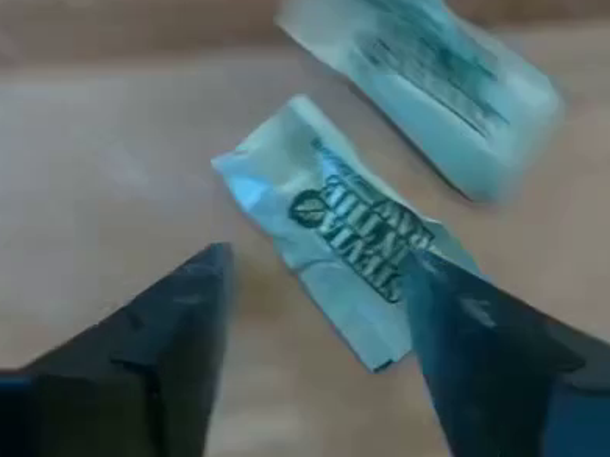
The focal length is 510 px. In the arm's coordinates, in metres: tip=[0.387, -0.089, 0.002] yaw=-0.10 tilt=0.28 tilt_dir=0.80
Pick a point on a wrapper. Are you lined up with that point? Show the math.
Wrapper: pixel (364, 231)
Where the gripper would land: (323, 273)
Gap right in the image ≈ 0.007 m
Gap up in the image ≈ 0.010 m
Image right, in the arm's axes = (cos(yaw), sin(yaw)) = (cos(-0.10), sin(-0.10)) = (0.995, -0.100)
Image up, in the arm's axes = (-sin(yaw), cos(yaw)) = (0.100, 0.995)
Move = gap right * image right + gap up * image up = 0.007 * (0.995, -0.100) + 0.010 * (0.100, 0.995) = (0.008, 0.009) m
Goal = tip + move = (0.387, -0.089) + (0.008, 0.009) = (0.395, -0.080) m
Distance to move = sqrt(0.008^2 + 0.009^2) = 0.012 m
Lined up (within 0.02 m)? 0.012 < 0.02, so yes
